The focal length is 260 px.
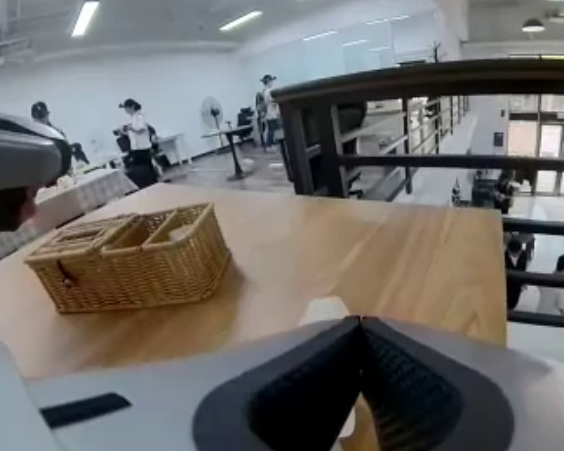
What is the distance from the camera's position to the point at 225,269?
40.6cm

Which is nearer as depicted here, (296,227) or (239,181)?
(296,227)

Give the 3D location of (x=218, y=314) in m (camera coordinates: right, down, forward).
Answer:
(-0.079, 0.106, 0.324)

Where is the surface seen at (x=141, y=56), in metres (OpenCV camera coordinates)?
(-3.127, -3.327, 4.824)

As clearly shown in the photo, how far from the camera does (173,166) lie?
605.9cm

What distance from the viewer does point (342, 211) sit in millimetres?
483

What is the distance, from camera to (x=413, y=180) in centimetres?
196.2

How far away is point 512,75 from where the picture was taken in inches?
13.53

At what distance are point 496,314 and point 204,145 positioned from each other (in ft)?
22.072

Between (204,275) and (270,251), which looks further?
(270,251)

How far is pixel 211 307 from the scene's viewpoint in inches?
13.33

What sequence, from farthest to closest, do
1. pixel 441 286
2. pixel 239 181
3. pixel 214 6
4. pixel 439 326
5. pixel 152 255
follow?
1. pixel 214 6
2. pixel 239 181
3. pixel 152 255
4. pixel 441 286
5. pixel 439 326

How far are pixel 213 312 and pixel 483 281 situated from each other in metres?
0.318

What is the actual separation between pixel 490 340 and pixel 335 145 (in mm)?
638

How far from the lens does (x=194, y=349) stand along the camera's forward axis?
0.284 meters

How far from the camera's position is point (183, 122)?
5.813 m

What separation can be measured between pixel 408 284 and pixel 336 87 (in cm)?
57.5

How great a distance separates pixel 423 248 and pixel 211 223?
0.985 feet

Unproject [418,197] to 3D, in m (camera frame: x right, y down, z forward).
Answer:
(1.034, -0.203, 1.803)

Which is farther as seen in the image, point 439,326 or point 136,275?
point 136,275

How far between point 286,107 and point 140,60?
19.315 ft

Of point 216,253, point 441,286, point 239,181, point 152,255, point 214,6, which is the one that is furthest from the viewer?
point 214,6

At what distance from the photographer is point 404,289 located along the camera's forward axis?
0.265m
